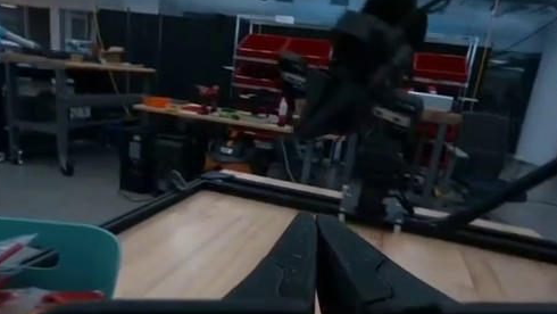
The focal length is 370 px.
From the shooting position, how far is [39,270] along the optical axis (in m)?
0.295

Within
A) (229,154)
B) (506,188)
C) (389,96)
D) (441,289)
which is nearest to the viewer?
(389,96)

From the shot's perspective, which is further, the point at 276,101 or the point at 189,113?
the point at 276,101

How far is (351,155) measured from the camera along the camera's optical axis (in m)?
0.710

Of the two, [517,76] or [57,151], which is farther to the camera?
[517,76]

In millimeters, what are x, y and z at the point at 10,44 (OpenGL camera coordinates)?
(-2419, 1010, -3378)

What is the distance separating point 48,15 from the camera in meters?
4.364

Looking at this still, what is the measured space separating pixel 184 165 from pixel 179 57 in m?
1.686

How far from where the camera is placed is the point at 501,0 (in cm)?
398.7

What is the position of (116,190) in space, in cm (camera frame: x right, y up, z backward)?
(-130.8, -27.3, -298.8)

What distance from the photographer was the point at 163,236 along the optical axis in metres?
0.558

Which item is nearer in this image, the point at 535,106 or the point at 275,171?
the point at 275,171

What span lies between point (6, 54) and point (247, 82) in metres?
2.114

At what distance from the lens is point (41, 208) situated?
2.498 m

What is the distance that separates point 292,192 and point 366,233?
20.0 centimetres

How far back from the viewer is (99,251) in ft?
0.963

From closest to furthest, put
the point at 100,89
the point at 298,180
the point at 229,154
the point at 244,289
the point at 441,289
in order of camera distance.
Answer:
1. the point at 244,289
2. the point at 441,289
3. the point at 229,154
4. the point at 298,180
5. the point at 100,89

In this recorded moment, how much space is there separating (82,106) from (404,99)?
357.7cm

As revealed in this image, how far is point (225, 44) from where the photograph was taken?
3975mm

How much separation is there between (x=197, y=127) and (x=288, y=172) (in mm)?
853

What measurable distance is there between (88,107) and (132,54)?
37.53 inches

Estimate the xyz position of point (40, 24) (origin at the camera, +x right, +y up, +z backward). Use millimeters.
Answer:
(-2760, 1534, -4336)

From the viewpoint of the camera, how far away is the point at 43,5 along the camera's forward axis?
4.397 m
